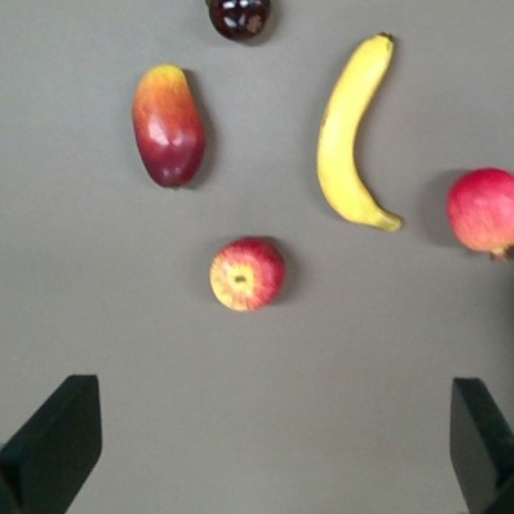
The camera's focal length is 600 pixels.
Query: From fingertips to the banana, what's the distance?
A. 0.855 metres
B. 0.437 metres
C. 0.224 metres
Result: B.
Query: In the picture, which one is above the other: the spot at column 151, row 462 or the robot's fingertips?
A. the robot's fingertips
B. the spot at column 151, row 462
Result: A.
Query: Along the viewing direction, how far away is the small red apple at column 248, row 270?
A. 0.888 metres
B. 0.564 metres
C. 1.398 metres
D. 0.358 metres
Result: B.
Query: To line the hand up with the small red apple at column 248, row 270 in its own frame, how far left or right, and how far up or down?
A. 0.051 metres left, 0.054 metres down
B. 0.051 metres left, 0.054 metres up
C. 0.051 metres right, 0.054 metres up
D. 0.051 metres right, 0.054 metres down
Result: A.
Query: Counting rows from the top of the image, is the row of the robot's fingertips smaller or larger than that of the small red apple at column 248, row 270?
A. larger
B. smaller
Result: A.
